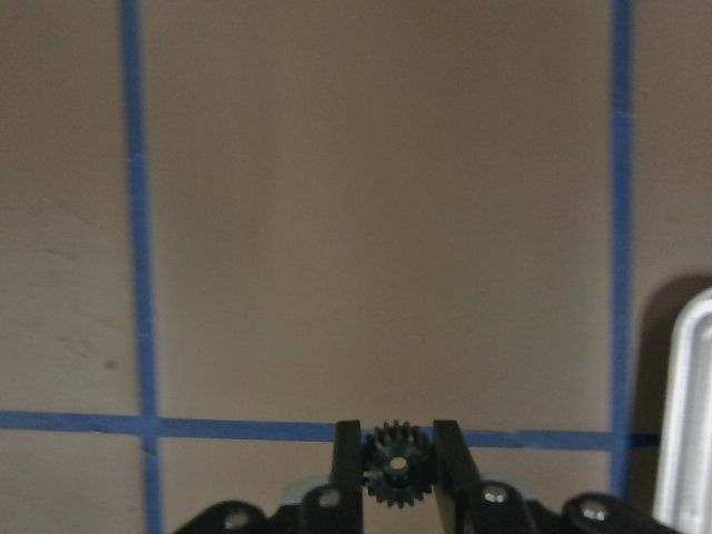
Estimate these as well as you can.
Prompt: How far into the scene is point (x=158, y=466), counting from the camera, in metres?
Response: 0.271 m

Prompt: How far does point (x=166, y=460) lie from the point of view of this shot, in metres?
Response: 0.271 m

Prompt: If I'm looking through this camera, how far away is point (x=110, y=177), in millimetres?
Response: 258 mm

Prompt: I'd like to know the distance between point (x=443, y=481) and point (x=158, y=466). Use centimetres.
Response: 19.2 cm

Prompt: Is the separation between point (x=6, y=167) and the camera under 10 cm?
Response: no

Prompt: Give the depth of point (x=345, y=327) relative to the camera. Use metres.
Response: 0.261 m

